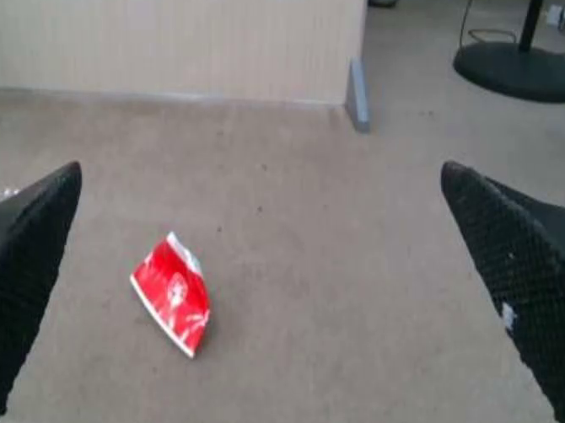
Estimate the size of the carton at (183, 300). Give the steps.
Physical size ≈ 12.9 cm
Opposite edges: (147, 256), (206, 327)
Apparent size = √((206 − 147)² + (327 − 256)²) = 92 px
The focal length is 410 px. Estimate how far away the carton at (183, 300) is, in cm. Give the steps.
Distance from the camera = focal length × physical size / apparent size = 410 × 12.9 / 92 = 57.5 cm
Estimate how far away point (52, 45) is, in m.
1.210
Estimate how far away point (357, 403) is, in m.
0.507
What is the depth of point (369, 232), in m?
0.762
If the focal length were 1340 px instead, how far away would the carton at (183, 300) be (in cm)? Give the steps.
Distance from the camera = focal length × physical size / apparent size = 1340 × 12.9 / 92 = 187.9 cm
